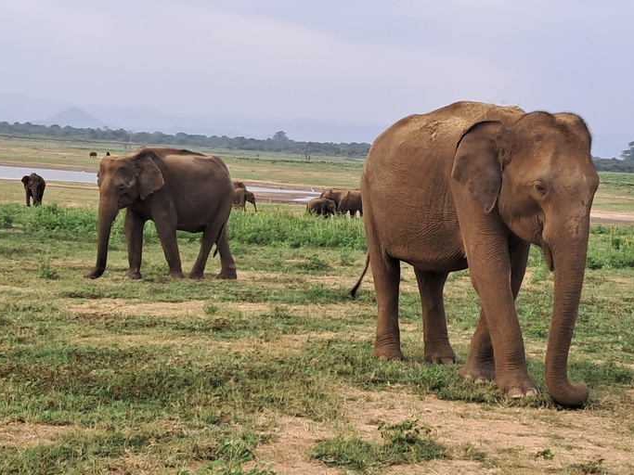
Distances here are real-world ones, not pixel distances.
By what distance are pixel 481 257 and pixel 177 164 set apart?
9.67 m

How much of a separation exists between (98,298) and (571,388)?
7771 millimetres

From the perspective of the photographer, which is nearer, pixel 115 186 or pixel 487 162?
pixel 487 162

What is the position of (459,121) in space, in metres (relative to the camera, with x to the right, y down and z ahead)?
(1.40, -1.15, 9.01)

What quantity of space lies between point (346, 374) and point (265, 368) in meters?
0.81

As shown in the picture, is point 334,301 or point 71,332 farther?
point 334,301

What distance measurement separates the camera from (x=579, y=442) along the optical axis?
669cm

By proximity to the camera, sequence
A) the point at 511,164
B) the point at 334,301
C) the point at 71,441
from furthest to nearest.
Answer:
the point at 334,301 > the point at 511,164 > the point at 71,441

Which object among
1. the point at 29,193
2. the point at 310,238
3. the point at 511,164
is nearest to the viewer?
the point at 511,164

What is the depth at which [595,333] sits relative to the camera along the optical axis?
11.9 metres

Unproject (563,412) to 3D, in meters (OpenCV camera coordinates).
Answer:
(2.05, 1.45, 7.57)

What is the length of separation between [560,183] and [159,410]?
3.68m

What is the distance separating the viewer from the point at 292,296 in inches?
555

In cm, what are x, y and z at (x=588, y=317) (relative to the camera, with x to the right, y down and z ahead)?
(384, 114, 1295)

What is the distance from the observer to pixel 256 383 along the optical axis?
8110 mm

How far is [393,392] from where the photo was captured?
8.25 metres

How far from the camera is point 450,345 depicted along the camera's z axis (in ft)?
34.2

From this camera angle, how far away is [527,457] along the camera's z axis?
6240mm

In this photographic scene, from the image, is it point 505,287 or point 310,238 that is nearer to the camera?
point 505,287

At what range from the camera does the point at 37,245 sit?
63.0 feet

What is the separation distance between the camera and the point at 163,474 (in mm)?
5580

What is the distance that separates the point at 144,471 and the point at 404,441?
1.85 m

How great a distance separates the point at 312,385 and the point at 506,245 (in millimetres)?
2169
